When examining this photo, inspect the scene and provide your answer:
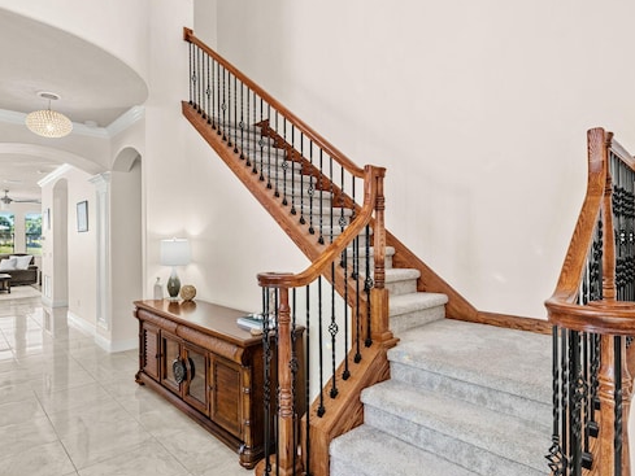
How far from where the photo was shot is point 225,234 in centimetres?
396

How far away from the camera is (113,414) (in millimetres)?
3395

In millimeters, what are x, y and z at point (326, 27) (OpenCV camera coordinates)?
(95, -2299, 4454)

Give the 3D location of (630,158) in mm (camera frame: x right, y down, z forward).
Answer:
(1687, -427, 2218)

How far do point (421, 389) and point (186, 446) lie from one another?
5.79 ft

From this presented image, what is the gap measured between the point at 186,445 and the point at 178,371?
68 cm

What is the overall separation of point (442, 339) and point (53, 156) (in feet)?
17.3

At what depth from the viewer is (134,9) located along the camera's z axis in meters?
3.46

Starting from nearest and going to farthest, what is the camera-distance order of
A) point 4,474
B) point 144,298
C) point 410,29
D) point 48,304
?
point 4,474 < point 410,29 < point 144,298 < point 48,304

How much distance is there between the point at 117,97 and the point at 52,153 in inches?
66.8

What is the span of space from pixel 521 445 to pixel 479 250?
5.64 ft

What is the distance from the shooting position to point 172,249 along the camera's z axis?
4.14 meters

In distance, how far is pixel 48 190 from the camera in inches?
357

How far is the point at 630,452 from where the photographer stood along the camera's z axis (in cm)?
152

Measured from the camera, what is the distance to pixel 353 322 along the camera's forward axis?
2.58 meters

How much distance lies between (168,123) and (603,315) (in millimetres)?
4592

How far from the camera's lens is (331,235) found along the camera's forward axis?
11.1 feet

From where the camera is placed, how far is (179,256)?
4165 mm

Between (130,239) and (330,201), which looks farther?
(130,239)

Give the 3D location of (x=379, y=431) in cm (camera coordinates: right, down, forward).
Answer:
(34, 106, 222)

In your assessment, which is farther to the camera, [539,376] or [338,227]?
[338,227]

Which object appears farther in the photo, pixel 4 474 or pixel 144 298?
pixel 144 298

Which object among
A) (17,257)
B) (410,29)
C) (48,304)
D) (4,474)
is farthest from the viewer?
(17,257)
